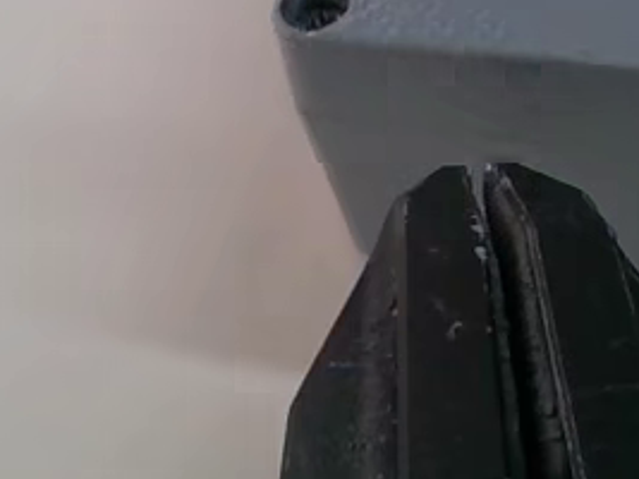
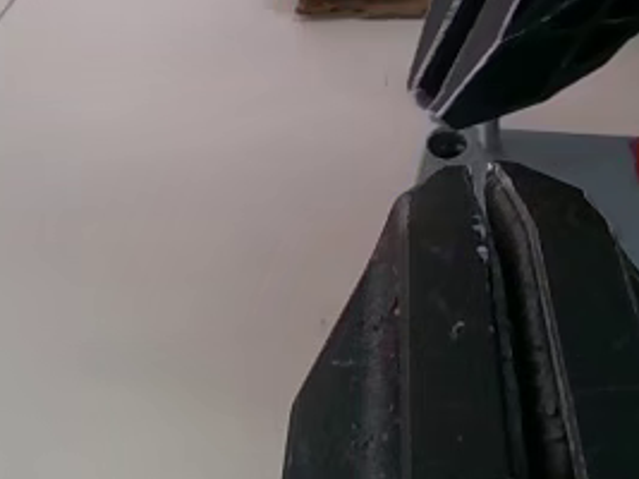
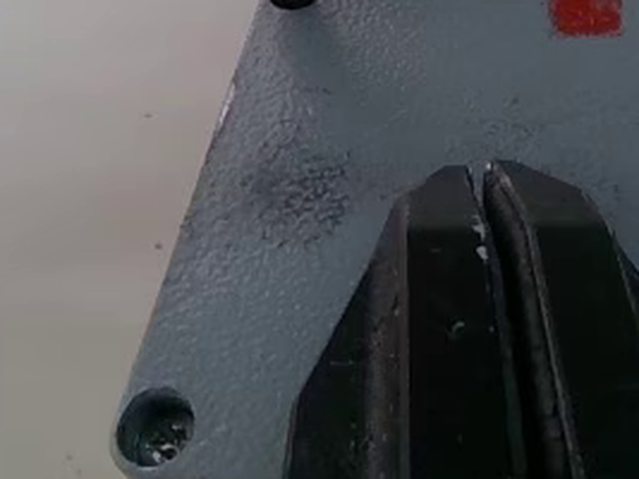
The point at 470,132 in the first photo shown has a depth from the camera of 11 centimetres.
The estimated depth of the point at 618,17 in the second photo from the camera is 14 centimetres.
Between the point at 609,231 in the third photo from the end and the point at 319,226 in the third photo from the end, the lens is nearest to the point at 609,231 in the third photo from the end.
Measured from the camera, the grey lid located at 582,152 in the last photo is 10 centimetres away.
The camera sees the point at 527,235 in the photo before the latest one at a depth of 8 centimetres.
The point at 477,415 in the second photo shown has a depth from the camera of 6 centimetres.
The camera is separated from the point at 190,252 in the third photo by 11 centimetres.
